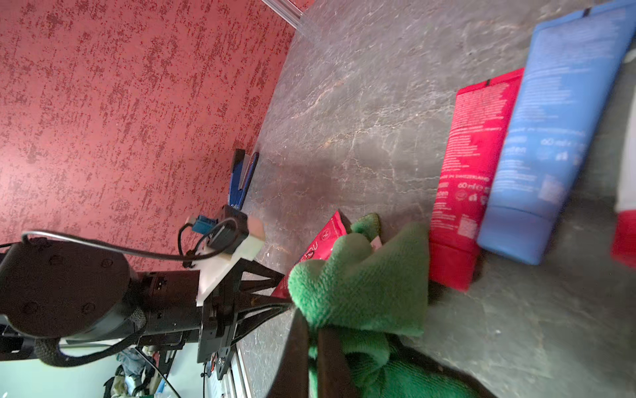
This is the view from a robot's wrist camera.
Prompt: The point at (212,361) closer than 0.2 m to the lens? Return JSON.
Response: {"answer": false}

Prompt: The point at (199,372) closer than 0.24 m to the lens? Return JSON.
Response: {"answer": false}

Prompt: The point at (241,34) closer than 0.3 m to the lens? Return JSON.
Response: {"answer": false}

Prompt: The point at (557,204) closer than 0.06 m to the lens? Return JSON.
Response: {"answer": false}

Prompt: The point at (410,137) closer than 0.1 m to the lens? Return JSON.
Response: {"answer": false}

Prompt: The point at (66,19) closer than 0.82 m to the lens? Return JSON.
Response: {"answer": true}

